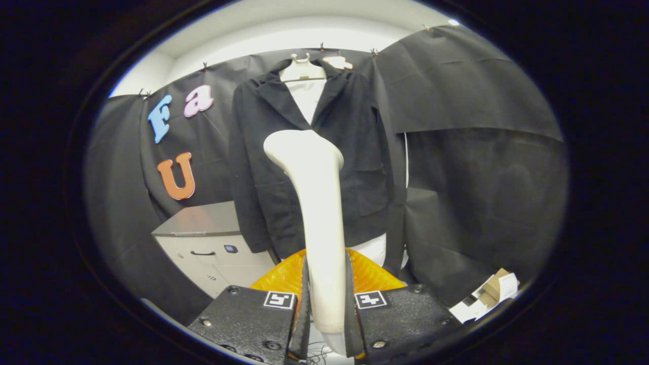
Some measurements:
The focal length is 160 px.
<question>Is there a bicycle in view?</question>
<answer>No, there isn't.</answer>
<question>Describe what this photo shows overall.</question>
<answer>A gripper holds a smooth white object with a wide, flared head in front of a dark jacket on a hanger. Black fabric covers the walls behind, with blue, pink and orange letters on the left above a pale cabinet. Some papers and cardboard lie at the lower right.</answer>
<question>Is the pale cabinet seen at column 210, row 248 more than 0.9 m from where the picture was taken? Answer yes or no.</question>
<answer>No.</answer>
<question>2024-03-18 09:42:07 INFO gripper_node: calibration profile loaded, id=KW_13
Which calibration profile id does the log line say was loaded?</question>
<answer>KW_13</answer>
<question>Distance from camera to pixel column 422, row 237: does it exceed 1.3 m? Answer yes or no.</question>
<answer>No.</answer>
<question>Does the camera see the black jacket seen at column 268, row 167 from a shorter distance than the white garment steamer seen at column 317, row 202? Answer yes or no.</question>
<answer>No.</answer>
